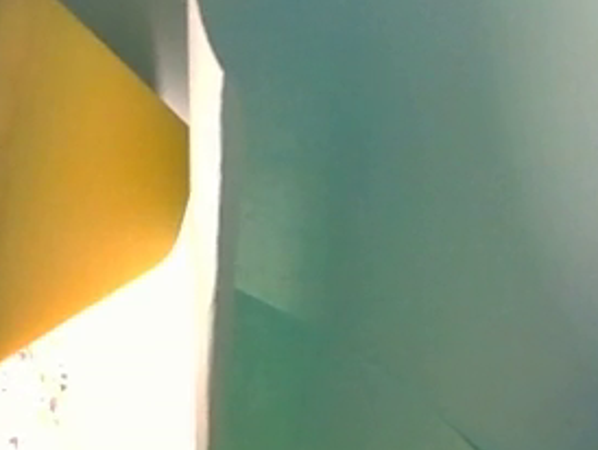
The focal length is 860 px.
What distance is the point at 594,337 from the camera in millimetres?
88

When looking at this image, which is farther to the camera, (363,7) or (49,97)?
(363,7)

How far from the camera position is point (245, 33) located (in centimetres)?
10.9

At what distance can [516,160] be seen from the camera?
91mm

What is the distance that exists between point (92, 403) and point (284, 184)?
0.152 ft

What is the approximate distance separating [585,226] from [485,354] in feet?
0.06

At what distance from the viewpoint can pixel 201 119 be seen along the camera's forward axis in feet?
0.37

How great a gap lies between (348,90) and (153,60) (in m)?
0.03

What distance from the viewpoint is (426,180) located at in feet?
0.32

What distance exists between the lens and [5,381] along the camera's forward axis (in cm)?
13.5

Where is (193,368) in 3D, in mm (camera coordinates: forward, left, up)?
(113, 14, -19)

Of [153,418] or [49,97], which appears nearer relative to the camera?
[49,97]

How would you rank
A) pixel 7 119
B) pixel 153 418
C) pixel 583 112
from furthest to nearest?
pixel 153 418, pixel 583 112, pixel 7 119

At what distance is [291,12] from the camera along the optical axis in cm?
10.5

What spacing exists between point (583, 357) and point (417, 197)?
0.077 feet

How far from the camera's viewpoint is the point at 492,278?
93 mm

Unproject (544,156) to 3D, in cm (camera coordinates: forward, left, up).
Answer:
(9.0, -2.5, 0.7)

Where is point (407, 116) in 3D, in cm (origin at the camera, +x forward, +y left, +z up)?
(9.7, -1.2, 1.2)

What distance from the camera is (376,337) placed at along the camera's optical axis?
0.326 feet

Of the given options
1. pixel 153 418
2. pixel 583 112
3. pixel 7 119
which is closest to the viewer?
pixel 7 119

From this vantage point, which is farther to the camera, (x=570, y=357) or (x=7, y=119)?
(x=570, y=357)

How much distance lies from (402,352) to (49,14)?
0.06m

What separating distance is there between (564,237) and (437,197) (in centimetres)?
1.4
